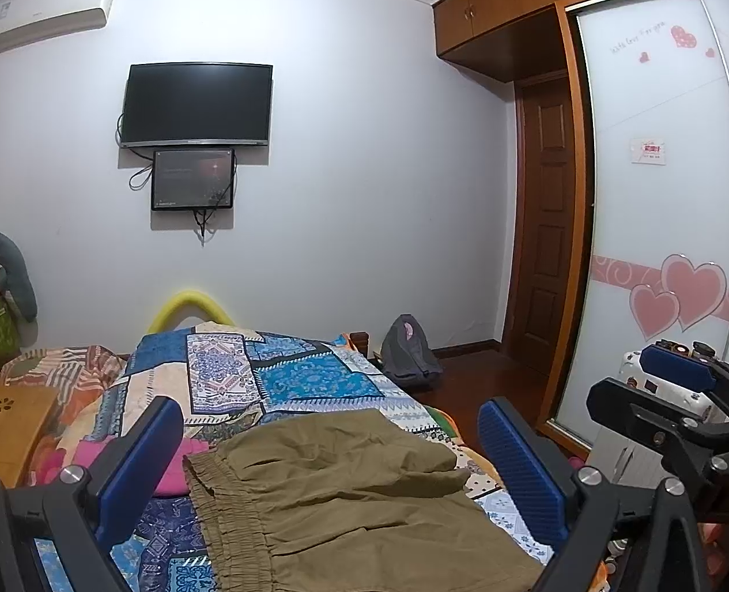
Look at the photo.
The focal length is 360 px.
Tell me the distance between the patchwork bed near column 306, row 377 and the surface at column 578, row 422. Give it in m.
~1.26 metres.

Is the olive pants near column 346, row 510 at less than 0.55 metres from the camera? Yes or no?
Yes.

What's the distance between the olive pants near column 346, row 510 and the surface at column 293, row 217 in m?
~1.59 metres.

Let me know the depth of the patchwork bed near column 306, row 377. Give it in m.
~0.84 metres.

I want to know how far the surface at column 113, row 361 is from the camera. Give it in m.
~0.96 metres.

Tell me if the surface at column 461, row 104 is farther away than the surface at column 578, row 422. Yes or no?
Yes.

